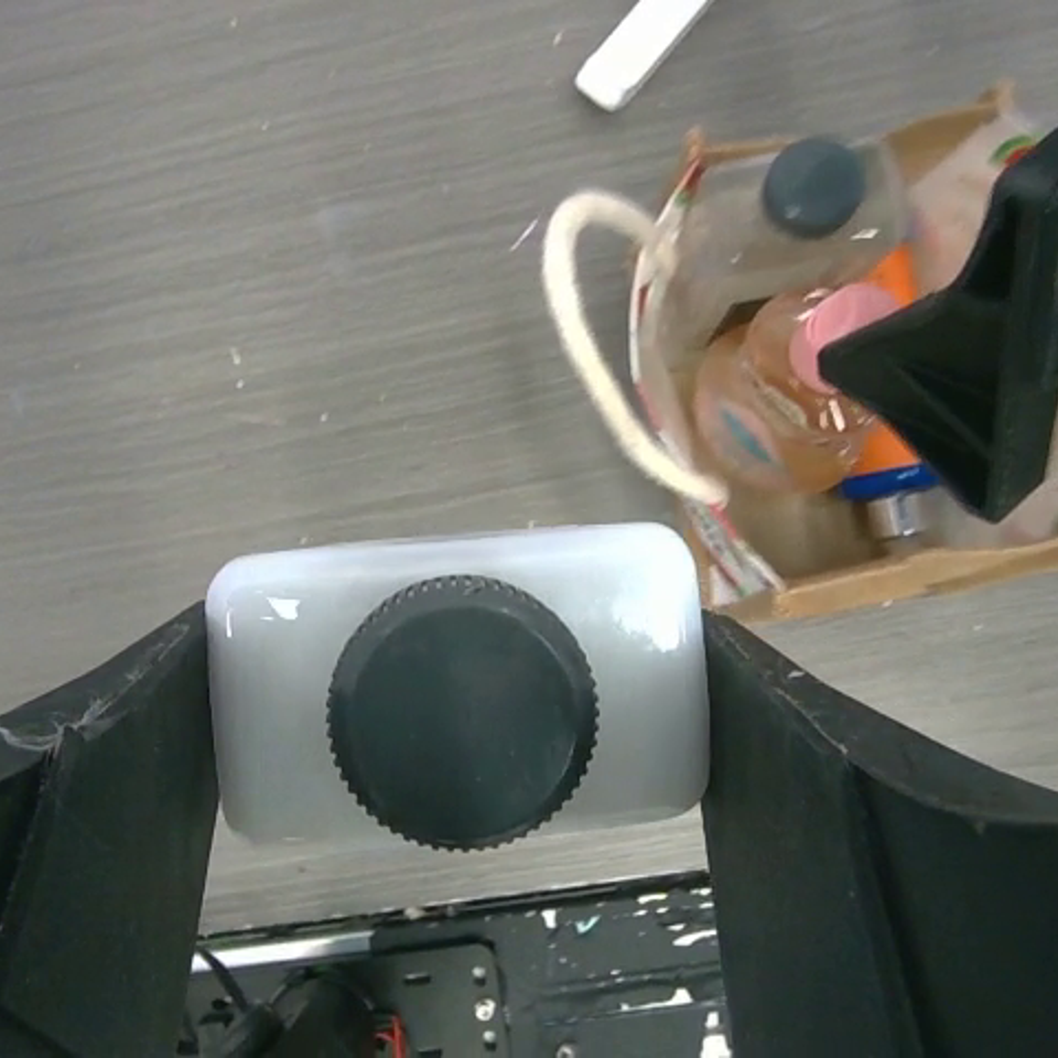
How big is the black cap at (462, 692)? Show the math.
Physical size ~ 3.6 cm
Opposite edges: (462, 576), (462, 847)
Apparent size = 847 - 576 = 271 px
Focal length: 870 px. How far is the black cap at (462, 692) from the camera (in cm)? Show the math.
Depth = focal length * physical size / apparent size = 870 * 3.6 / 271 = 11.6 cm
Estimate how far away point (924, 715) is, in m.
0.468
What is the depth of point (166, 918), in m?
0.111
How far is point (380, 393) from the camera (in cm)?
50.9
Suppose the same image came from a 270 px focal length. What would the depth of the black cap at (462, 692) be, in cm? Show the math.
Depth = focal length * physical size / apparent size = 270 * 3.6 / 271 = 3.6 cm
